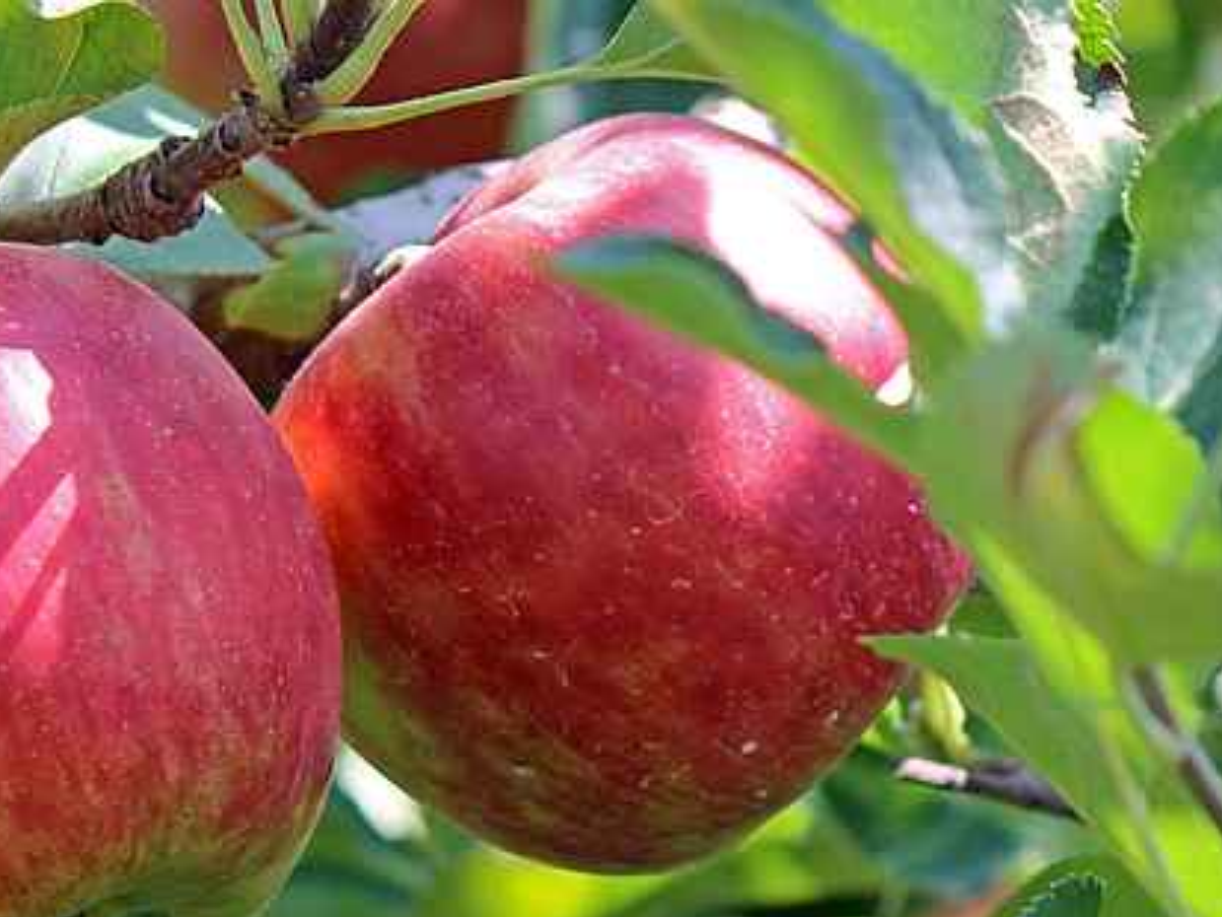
Guess how far the twig at (992,785) is from the lens. Use cm. ~59.5 centimeters
open gripper how much for the twig at (992,785), in cm? ~0.5 centimeters
